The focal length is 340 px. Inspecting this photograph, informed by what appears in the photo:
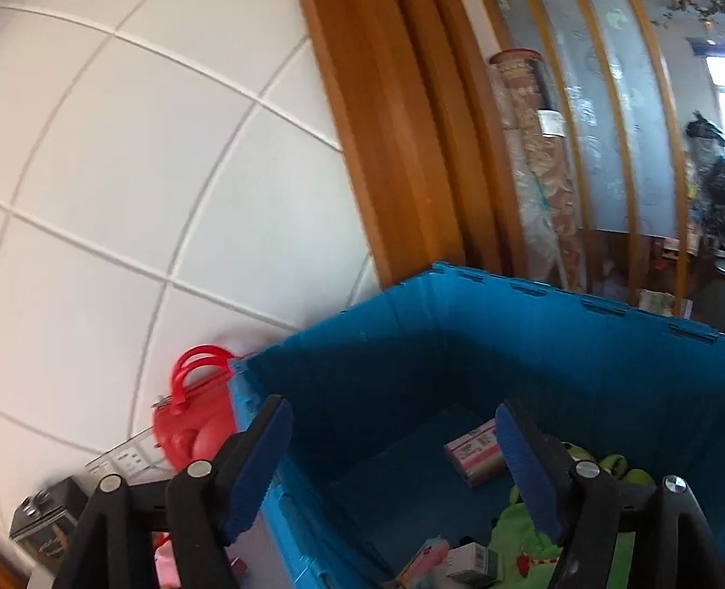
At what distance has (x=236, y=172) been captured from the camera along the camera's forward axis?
63.0 centimetres

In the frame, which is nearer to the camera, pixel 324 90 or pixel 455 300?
pixel 455 300

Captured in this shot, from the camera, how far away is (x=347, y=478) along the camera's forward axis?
55.9cm

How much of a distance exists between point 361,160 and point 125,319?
579mm

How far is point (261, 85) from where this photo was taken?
61.5 cm

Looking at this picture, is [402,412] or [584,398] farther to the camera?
[402,412]

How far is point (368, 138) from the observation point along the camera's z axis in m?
0.657

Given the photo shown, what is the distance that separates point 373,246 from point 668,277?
126.5 cm

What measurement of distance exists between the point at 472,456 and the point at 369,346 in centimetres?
25.3

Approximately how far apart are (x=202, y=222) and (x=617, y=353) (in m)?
0.724

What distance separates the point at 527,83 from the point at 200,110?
96.9 cm

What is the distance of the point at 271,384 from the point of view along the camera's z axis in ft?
1.648

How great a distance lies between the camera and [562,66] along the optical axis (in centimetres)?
90.6

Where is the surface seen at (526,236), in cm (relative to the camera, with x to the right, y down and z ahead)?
(50.3, -18.5, 93.8)

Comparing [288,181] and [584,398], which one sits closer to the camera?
[584,398]

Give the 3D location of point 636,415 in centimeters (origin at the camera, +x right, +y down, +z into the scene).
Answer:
(33.3, 14.4, 28.5)

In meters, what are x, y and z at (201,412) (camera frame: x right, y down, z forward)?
(-0.288, 0.202, 0.516)

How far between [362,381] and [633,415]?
0.433m

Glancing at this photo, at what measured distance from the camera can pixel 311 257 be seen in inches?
29.56

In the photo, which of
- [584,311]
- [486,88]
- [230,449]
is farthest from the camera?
[486,88]

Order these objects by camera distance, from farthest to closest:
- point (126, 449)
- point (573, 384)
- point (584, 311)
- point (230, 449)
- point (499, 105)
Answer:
point (499, 105) → point (126, 449) → point (573, 384) → point (584, 311) → point (230, 449)

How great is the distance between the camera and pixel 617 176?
3.113 ft

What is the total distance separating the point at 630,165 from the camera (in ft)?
2.843
